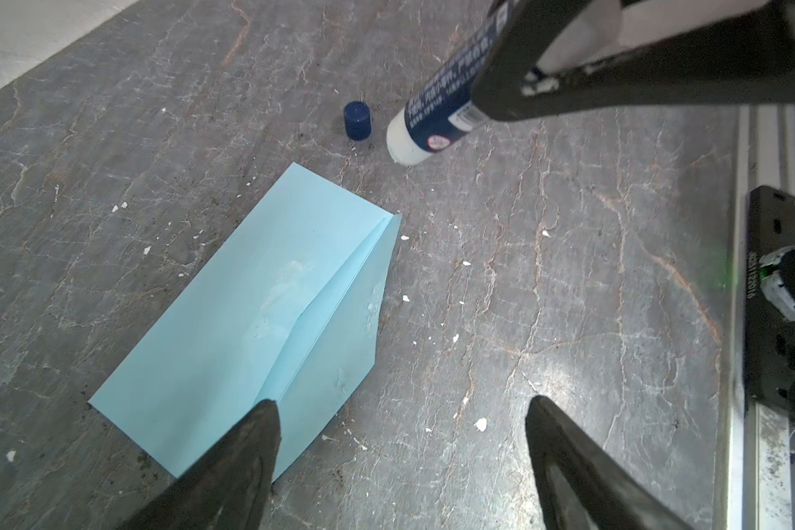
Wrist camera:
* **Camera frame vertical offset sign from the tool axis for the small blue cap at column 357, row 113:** up
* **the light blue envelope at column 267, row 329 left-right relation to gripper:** left
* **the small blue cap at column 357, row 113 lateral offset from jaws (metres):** left by 0.040
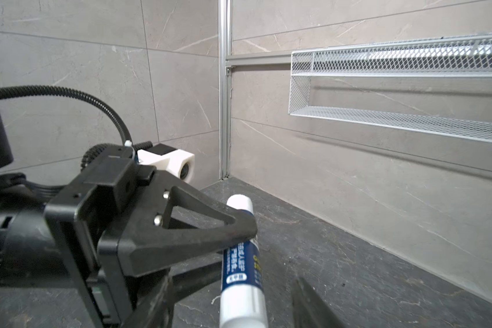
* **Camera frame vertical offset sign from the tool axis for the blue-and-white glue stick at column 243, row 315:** down
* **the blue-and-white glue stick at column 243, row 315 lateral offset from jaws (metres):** right by 0.006
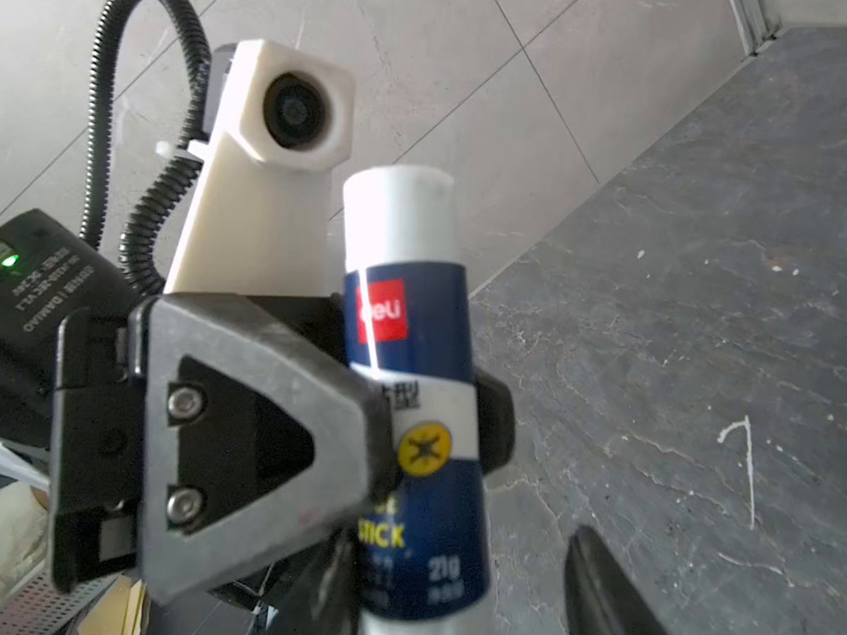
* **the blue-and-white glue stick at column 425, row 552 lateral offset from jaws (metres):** left by 0.006
